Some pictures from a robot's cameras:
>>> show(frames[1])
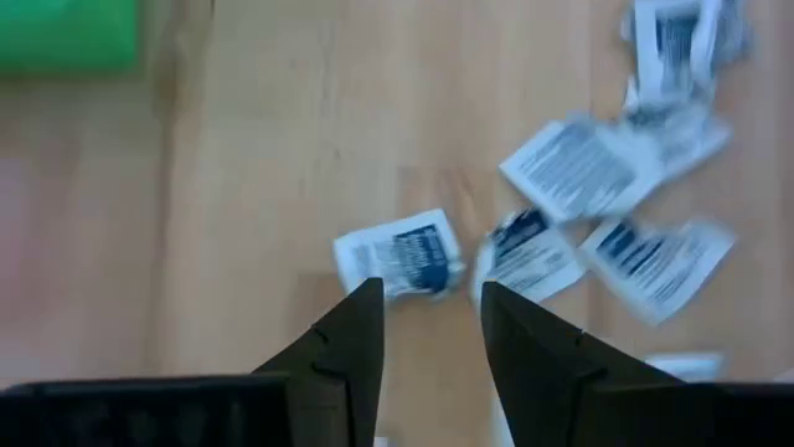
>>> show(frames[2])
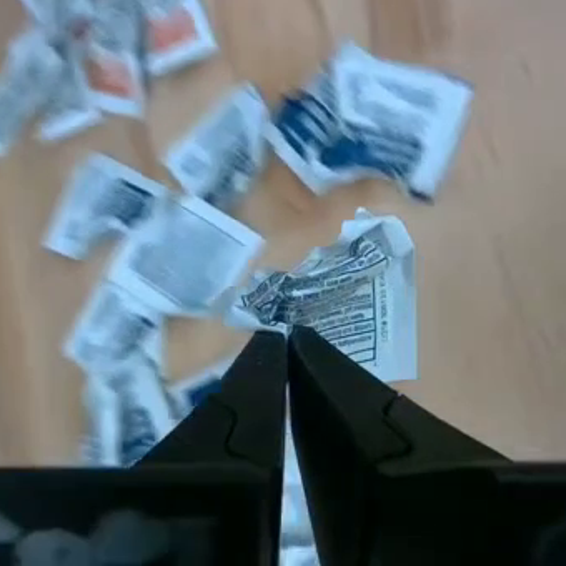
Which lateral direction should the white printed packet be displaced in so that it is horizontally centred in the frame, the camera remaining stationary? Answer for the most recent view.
right
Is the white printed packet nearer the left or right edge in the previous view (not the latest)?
right
